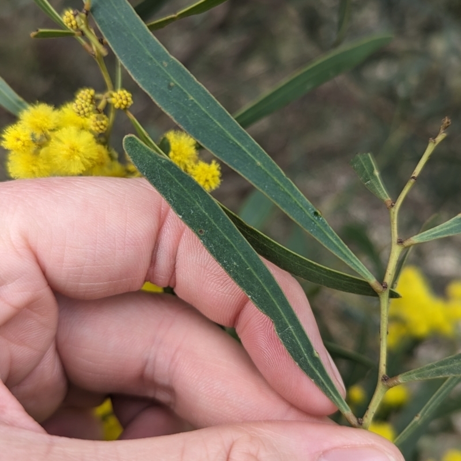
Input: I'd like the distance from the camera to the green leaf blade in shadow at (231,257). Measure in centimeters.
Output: About 12.9 cm
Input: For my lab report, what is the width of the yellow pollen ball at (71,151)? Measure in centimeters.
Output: About 1.0 cm
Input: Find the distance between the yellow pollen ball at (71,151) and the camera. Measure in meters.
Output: About 0.144 m
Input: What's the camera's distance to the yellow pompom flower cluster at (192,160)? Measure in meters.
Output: About 0.152 m
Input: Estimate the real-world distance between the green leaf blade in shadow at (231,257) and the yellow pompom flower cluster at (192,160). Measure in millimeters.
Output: About 32 mm
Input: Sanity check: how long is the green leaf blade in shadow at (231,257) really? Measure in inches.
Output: About 2.6 in
